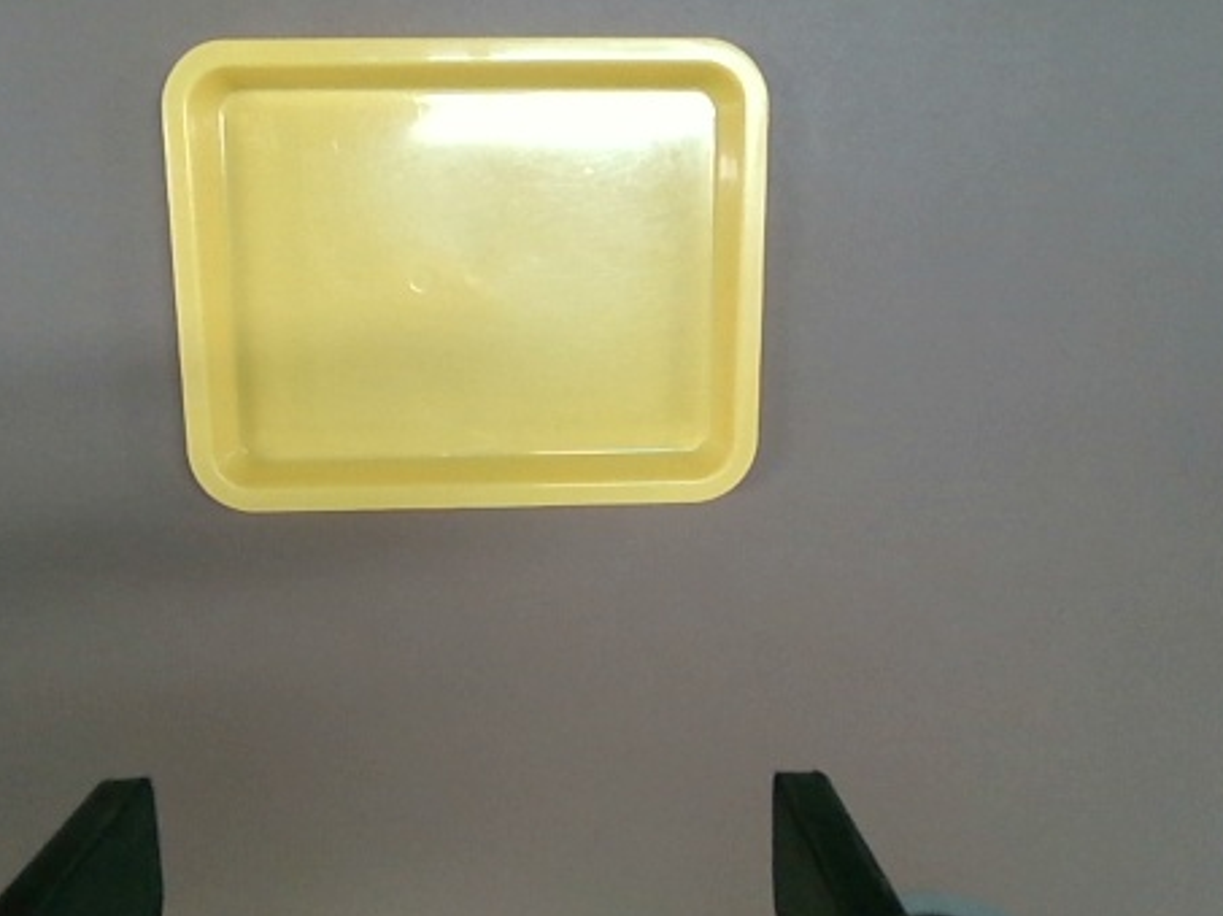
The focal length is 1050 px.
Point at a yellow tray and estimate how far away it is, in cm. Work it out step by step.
Pixel: (471, 258)
Endpoints: (178, 276), (761, 272)
Apparent size = sqrt((761 - 178)**2 + (276 - 272)**2) = 583 px
Actual size ~ 32.9 cm
Depth = focal length * actual size / apparent size = 1050 * 32.9 / 583 = 59.3 cm
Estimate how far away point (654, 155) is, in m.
0.607
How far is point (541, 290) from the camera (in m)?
0.620
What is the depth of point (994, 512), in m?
0.657
